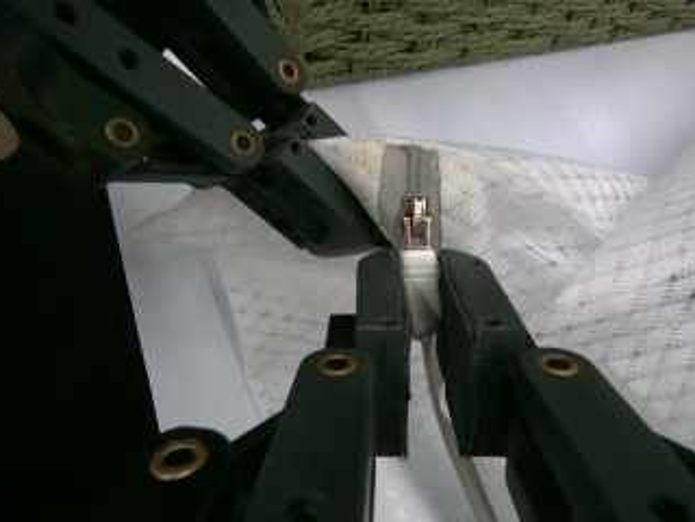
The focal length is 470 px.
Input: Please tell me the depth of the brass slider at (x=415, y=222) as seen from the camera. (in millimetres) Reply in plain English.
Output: Relative to the camera, the brass slider at (x=415, y=222) sits at a depth of 90 millimetres.
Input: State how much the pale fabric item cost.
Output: The photo doesn't show what the fabric item cost, so I can't tell.
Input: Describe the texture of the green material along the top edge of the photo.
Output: It has a coarse, woven or braided-looking texture.
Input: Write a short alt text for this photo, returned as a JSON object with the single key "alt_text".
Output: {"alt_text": "Black robotic gripper jaws holding the pull tab of a zipper on a whitish patterned fabric, with a second black gripper at the left."}
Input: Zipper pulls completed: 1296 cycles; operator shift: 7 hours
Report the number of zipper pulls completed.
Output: The number of zipper pulls completed is 1296 cycles.
